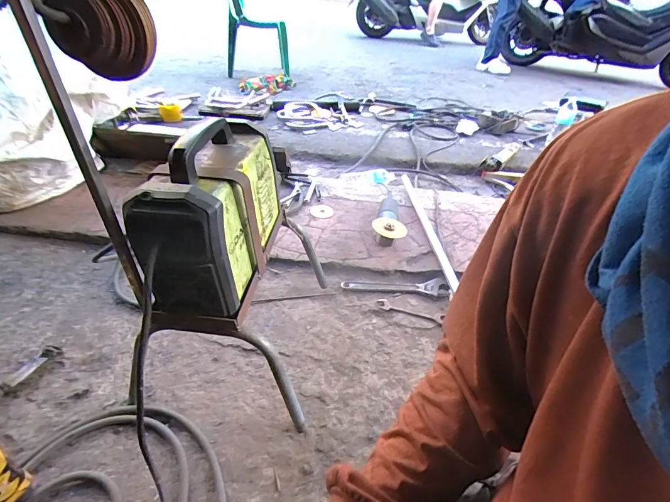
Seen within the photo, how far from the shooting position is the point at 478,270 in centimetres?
33.9

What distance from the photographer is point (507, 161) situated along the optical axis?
1822 mm

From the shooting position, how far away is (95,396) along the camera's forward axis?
2.263ft

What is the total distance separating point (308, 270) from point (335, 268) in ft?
0.240

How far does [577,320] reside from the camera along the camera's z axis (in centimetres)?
23.5

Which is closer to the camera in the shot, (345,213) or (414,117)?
(345,213)

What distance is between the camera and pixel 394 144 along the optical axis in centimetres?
195.6

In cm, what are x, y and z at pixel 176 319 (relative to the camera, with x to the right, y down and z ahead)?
(-23.9, 10.3, 54.9)

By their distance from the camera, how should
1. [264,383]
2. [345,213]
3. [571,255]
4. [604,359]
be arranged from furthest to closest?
1. [345,213]
2. [264,383]
3. [571,255]
4. [604,359]

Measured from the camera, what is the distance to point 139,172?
130.7 centimetres

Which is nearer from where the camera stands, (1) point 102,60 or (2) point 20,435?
(1) point 102,60

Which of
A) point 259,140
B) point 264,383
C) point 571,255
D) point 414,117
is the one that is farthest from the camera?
point 414,117

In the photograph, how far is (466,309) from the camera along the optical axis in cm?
34.8

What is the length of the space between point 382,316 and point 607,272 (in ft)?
2.377

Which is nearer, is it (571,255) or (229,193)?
(571,255)

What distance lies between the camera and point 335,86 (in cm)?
268.5

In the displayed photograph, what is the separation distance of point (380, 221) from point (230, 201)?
0.612 meters

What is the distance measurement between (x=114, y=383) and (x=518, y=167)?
6.233 feet

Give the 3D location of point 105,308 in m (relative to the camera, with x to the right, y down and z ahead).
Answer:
(-0.534, 0.134, 0.850)

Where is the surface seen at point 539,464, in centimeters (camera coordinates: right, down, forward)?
(12.9, 13.5, 23.0)

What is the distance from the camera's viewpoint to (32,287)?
0.879 metres

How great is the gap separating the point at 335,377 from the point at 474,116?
2.137 meters

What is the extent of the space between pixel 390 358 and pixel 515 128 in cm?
195.1
